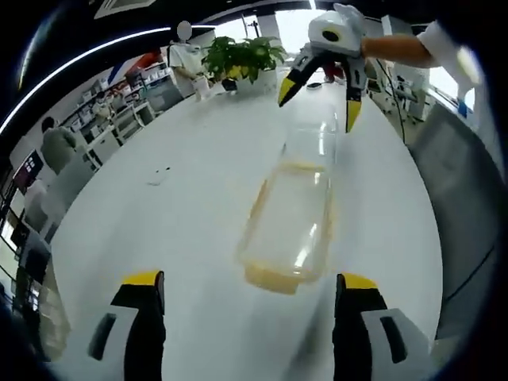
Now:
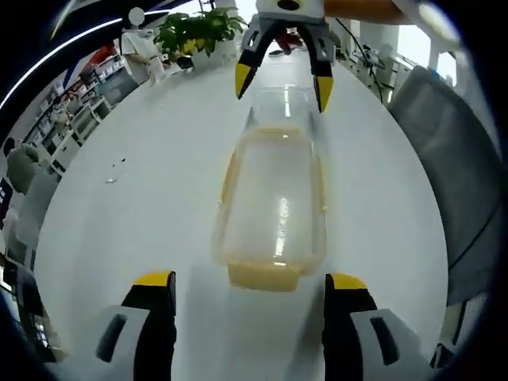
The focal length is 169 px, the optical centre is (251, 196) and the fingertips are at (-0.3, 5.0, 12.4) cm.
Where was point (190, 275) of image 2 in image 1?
[211, 275]
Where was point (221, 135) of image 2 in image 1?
[257, 162]
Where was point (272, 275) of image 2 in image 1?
[279, 280]
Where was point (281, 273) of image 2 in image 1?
[286, 278]
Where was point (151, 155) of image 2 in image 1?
[194, 169]
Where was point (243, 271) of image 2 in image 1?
[257, 273]
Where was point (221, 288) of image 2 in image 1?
[238, 288]
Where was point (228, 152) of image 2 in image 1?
[261, 176]
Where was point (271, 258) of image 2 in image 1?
[281, 266]
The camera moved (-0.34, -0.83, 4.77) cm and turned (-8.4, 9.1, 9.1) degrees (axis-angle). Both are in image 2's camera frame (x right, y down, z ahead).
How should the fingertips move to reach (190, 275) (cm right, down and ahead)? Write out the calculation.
Match in image 1: (211, 275)
Lens distortion: too large to triangulate
Estimated depth ≈ 15.2 cm
Right of the camera ≈ -6.4 cm
Down from the camera ≈ 8.2 cm
From the fingertips = (right, down, depth) - fingertips = (-6.4, 8.2, 15.2) - (-0.3, 5.0, 12.4) = (-6.1, 3.2, 2.8) cm
If I closed now, would that point be between the fingertips? no
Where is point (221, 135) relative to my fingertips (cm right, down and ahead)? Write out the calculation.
Match in image 1: (257, 162)
Lens distortion: small
Corrected for the turn = (257, 162) rotated by (8.4, -9.1, -9.1) degrees = (222, 136)
Shift in x = 222 - 221 = 1 px, too small to triangulate
Estimated depth ≈ 26.0 cm
Right of the camera ≈ -5.0 cm
Down from the camera ≈ -10.0 cm
From the fingertips = (right, down, depth) - fingertips = (-5.0, -10.0, 26.0) - (-0.3, 5.0, 12.4) = (-4.7, -15.0, 13.6) cm
If I closed now, would that point be between the fingertips? no
